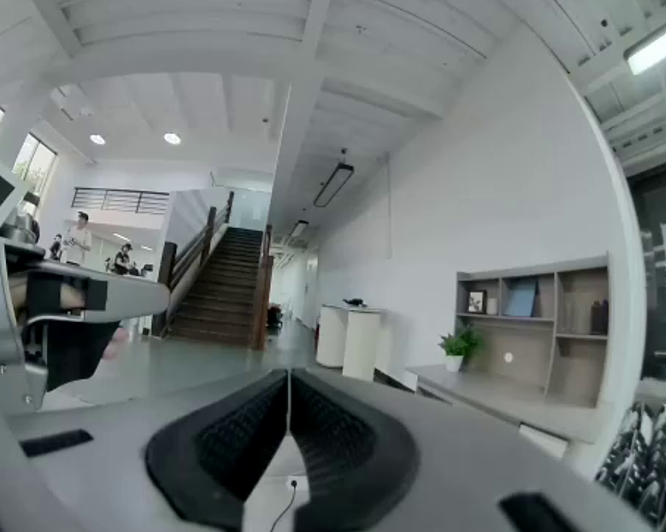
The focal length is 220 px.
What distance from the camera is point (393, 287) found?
2.33 m

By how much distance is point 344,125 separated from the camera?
84.91 inches

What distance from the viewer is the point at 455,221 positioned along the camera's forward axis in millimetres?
1608

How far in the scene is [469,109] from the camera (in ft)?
4.62

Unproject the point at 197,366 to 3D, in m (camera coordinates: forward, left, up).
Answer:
(1.793, 1.292, -1.014)

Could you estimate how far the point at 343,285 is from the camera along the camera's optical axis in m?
3.67

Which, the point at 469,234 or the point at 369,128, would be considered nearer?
the point at 469,234

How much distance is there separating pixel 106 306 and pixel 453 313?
1793 millimetres

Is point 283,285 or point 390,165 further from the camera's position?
point 283,285

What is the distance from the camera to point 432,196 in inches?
73.09

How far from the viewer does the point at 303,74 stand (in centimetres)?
131.5

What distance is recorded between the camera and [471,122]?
1.41 metres

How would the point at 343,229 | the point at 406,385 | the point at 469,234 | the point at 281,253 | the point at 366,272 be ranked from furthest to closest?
the point at 281,253 > the point at 343,229 > the point at 366,272 > the point at 406,385 > the point at 469,234

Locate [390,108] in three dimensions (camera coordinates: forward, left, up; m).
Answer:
(1.892, -0.610, 1.518)

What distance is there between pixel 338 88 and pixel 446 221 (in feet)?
4.81

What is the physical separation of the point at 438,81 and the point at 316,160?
5.726 feet

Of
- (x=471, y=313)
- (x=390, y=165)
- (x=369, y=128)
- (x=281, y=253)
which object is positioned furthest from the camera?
(x=281, y=253)

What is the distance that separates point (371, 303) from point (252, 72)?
2615 millimetres

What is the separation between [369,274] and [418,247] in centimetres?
94.1

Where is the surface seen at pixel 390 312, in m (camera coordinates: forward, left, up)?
(2.319, -0.608, -0.483)

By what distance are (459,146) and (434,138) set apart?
35.6 cm

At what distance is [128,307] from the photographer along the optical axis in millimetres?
97

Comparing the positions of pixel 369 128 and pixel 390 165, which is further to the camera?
pixel 390 165
